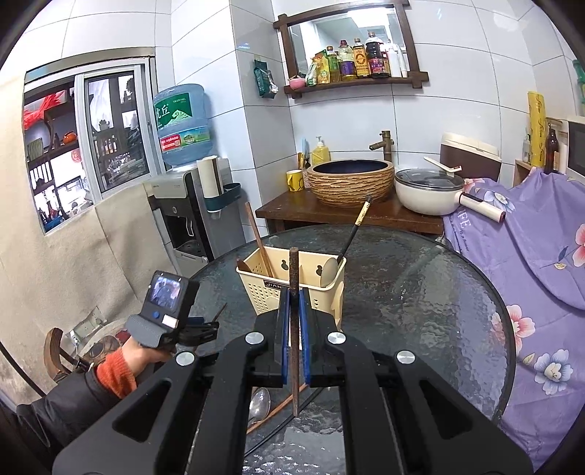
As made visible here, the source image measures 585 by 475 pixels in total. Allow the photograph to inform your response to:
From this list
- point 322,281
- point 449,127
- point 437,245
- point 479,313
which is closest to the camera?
point 322,281

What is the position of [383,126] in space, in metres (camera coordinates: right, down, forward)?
(0.467, -0.561, 0.988)

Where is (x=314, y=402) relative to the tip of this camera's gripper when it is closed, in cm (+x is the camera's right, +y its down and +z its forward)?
(3.1, 20.0, 12.3)

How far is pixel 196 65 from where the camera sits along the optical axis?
854 millimetres

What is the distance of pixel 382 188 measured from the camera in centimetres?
82.6

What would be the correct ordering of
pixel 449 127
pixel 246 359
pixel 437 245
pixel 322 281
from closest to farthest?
pixel 246 359
pixel 322 281
pixel 437 245
pixel 449 127

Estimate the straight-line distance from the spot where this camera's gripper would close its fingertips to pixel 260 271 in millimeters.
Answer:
231

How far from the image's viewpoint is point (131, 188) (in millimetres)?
910

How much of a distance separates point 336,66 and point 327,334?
121.0 cm

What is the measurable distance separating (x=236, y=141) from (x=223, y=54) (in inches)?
18.22

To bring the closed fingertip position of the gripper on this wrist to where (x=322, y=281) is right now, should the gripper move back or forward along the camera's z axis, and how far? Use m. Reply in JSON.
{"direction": "forward", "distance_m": 0.125}

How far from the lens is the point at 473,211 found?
1.872ft

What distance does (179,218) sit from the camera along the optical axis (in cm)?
106.4

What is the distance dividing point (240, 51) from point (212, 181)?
0.65 metres

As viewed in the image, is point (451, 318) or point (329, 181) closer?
point (451, 318)

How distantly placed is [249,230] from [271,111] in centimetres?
65.0

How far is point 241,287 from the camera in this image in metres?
0.53

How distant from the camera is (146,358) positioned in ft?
0.76

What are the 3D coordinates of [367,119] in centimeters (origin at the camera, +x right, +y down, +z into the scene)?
(39.0, -60.3, 101.3)

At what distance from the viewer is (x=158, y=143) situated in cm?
102.2

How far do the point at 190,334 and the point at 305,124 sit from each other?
1.22m

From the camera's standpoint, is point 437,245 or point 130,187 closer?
point 437,245

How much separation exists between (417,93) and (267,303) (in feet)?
3.76

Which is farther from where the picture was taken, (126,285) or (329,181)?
(126,285)

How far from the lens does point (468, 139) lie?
0.66 metres

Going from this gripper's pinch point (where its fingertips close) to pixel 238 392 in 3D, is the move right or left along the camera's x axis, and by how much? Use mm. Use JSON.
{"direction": "left", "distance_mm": 16}

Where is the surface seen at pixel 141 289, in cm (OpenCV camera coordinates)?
(-81.9, 29.5, 99.7)
